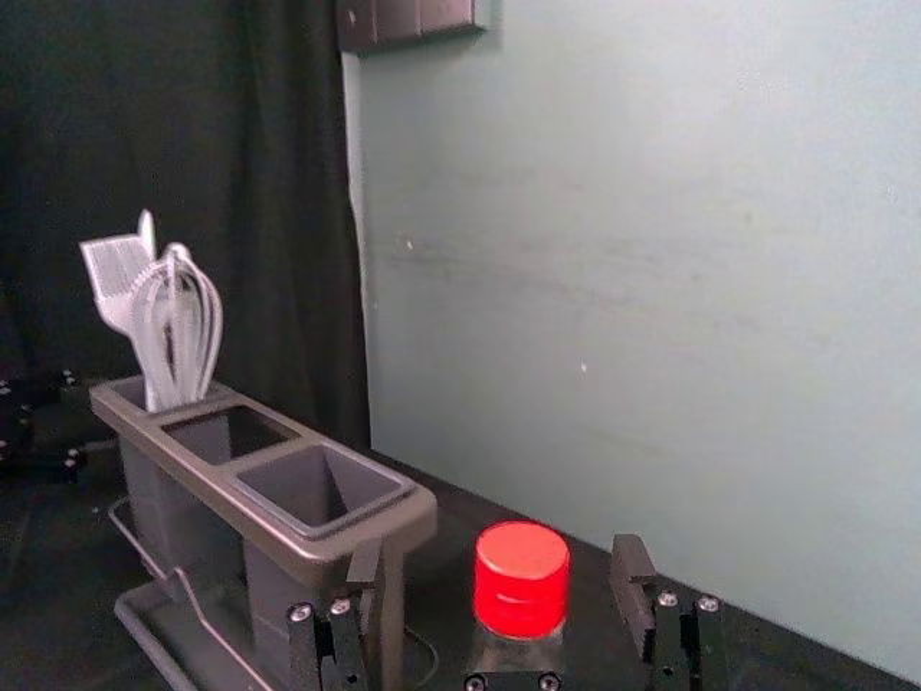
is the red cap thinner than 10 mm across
no
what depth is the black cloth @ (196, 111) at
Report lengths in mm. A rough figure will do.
about 811 mm
